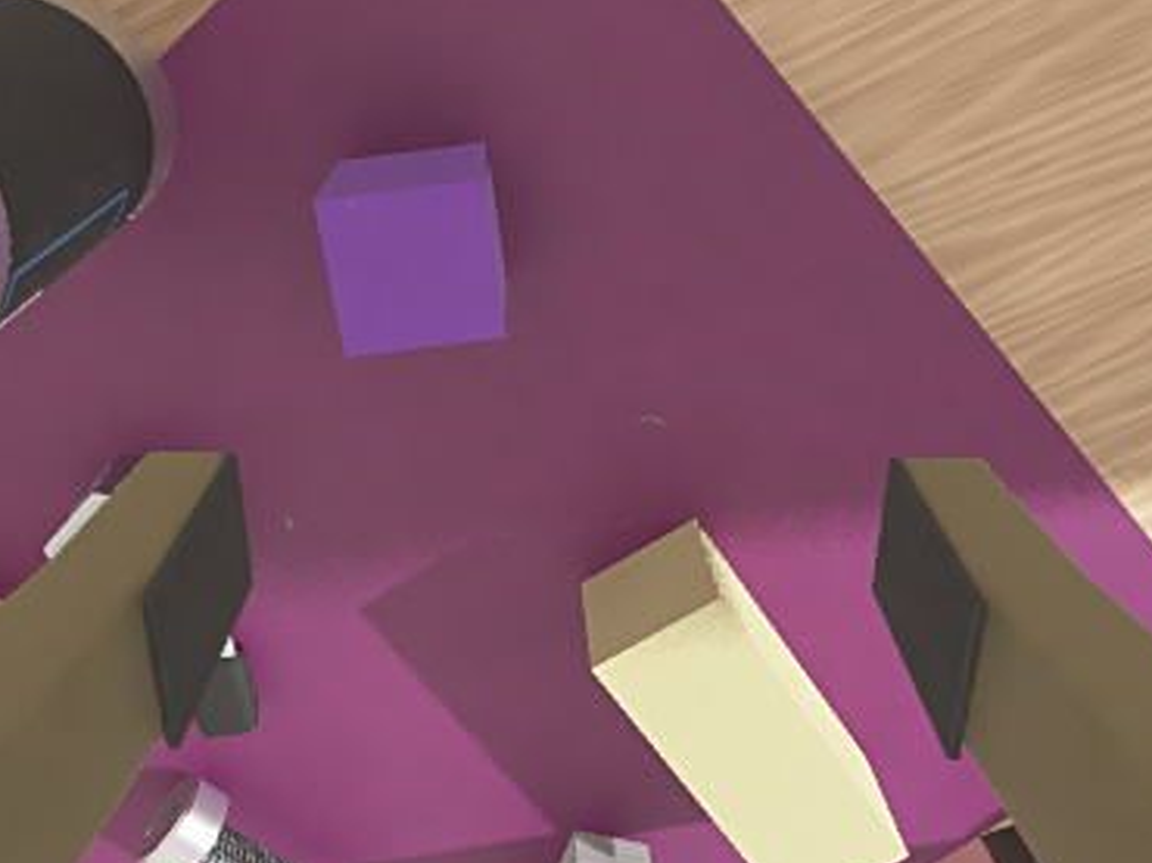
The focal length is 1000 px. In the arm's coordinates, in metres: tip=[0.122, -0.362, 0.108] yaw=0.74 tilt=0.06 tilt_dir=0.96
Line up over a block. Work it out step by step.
Block: pixel (736, 718)
Going straight down, the gripper lands at: (531, 239)
Gap right in the image ≈ 0.045 m
Gap up in the image ≈ -0.103 m
Image right, in the arm's axes = (cos(yaw), sin(yaw)) = (cos(0.74), sin(0.74)) = (0.738, 0.674)
Image up, in the arm's axes = (-sin(yaw), cos(yaw)) = (-0.674, 0.738)
Move = gap right · image right + gap up · image up = 0.045 · (0.738, 0.674) + (-0.103) · (-0.674, 0.738) = (0.103, -0.046) m
Target = tip + move = (0.122, -0.362) + (0.103, -0.046) = (0.225, -0.408) m
Length of the move = √(0.103² + (-0.046)²) = 0.113 m
Already lined up (within 0.02 m)? 0.113 ≥ 0.02, so no
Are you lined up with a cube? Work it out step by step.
Cube: pixel (412, 250)
Going straight down, the gripper lands at: (531, 239)
Gap right in the image ≈ -0.022 m
Gap up in the image ≈ 0.008 m
Image right, in the arm's axes = (cos(yaw), sin(yaw)) = (cos(0.74), sin(0.74)) = (0.738, 0.674)
Image up, in the arm's axes = (-sin(yaw), cos(yaw)) = (-0.674, 0.738)
Move = gap right · image right + gap up · image up = -0.022 · (0.738, 0.674) + 0.008 · (-0.674, 0.738) = (-0.022, -0.009) m
Target = tip + move = (0.122, -0.362) + (-0.022, -0.009) = (0.100, -0.371) m
Length of the move = √((-0.022)² + (-0.009)²) = 0.024 m
Lined up (within 0.02 m)? 0.024 ≥ 0.02, so no
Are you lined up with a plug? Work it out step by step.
Plug: pixel (228, 696)
Going straight down, the gripper lands at: (531, 239)
Gap right in the image ≈ -0.074 m
Gap up in the image ≈ -0.112 m
Image right, in the arm's axes = (cos(yaw), sin(yaw)) = (cos(0.74), sin(0.74)) = (0.738, 0.674)
Image up, in the arm's axes = (-sin(yaw), cos(yaw)) = (-0.674, 0.738)
Move = gap right · image right + gap up · image up = -0.074 · (0.738, 0.674) + (-0.112) · (-0.674, 0.738) = (0.021, -0.133) m
Target = tip + move = (0.122, -0.362) + (0.021, -0.133) = (0.143, -0.495) m
Length of the move = √(0.021² + (-0.133)²) = 0.135 m
Lined up (within 0.02 m)? 0.135 ≥ 0.02, so no
